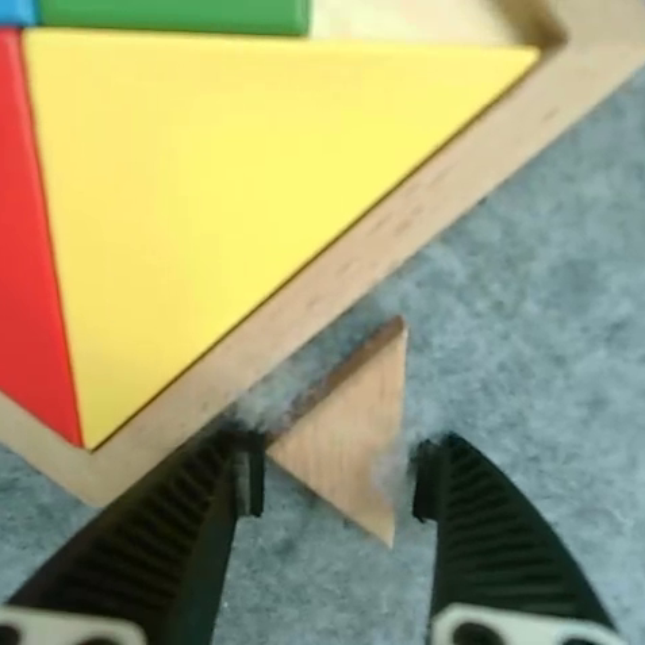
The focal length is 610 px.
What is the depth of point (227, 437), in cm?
11.7
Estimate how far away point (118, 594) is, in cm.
8.0
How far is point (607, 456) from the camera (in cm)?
12.0
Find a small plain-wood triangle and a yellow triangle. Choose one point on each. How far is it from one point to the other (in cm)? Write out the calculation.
Small plain-wood triangle: at (348, 429), depth ≈ 11.3 cm
Yellow triangle: at (248, 173), depth ≈ 8.9 cm
Gap in the image plane ≈ 4.5 cm
Depth gap = 11.3 − 8.9 = 2.4 cm
Total distance = √(gap in the image plane² + depth gap²) = √(4.5² + 2.4²) = 5.1 cm
